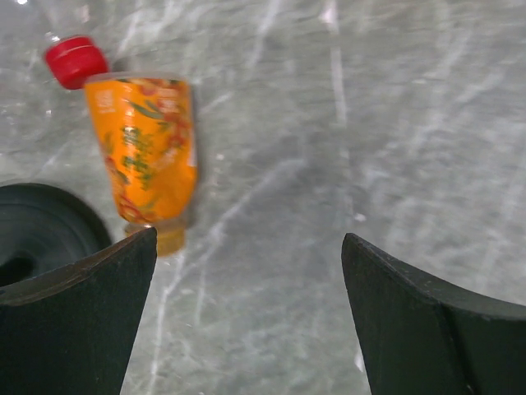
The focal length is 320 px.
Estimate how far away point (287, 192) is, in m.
0.26
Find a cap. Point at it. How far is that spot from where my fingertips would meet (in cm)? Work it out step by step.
Where the fingertips would meet: at (249, 237), depth: about 14.9 cm
Cap: at (76, 59), depth: about 18.5 cm
Forward = object depth - fingertip depth = 18.5 - 14.9 = 3.6 cm
Right of the fingertips: about -10.2 cm
Down from the fingertips: about -9.9 cm
Distance = sqrt(forward^2 + right^2 + down^2) = sqrt(3.6^2 + (-10.2)^2 + (-9.9)^2) = 14.7 cm
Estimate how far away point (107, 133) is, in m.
0.18
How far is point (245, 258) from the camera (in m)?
0.27
